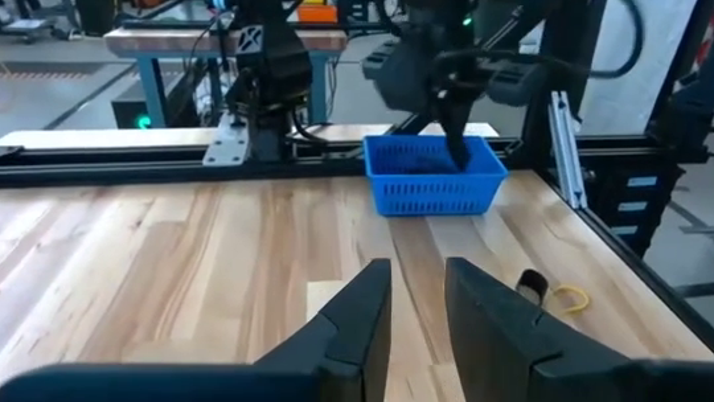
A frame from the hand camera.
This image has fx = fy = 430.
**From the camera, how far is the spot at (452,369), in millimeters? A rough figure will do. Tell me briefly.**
That's 306 millimetres.

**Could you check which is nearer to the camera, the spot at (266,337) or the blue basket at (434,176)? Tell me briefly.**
Should be the spot at (266,337).

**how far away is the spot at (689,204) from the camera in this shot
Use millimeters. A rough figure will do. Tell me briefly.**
It's 2032 millimetres away.

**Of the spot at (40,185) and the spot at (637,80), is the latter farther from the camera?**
Yep

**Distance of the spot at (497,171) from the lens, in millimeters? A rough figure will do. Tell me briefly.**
Maybe 466 millimetres.

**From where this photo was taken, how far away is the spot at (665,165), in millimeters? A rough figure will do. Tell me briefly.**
I'd say 590 millimetres.

